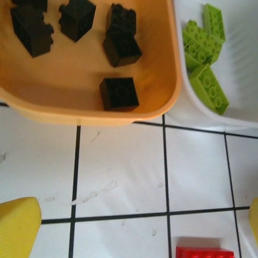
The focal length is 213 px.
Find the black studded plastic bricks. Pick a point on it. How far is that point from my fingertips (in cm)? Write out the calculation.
Where the fingertips would meet: at (143, 207), depth ≈ 9.4 cm
Black studded plastic bricks: at (119, 94), depth ≈ 21.2 cm
Forward = object depth - fingertip depth = 21.2 - 9.4 = 11.8 cm
Right of the fingertips ≈ -2.3 cm
Down from the fingertips ≈ -6.9 cm
Straight-line distance = sqrt(forward^2 + right^2 + down^2) = sqrt(11.8^2 + (-2.3)^2 + (-6.9)^2) = 13.9 cm
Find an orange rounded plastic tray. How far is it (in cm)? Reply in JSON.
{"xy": [66, 70], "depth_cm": 21.9}
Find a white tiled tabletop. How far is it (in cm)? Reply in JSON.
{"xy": [120, 161], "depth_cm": 22.2}
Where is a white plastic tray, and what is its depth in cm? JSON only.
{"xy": [249, 70], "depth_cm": 31.4}
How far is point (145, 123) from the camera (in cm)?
24.8
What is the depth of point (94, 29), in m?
0.246
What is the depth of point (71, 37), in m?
0.226
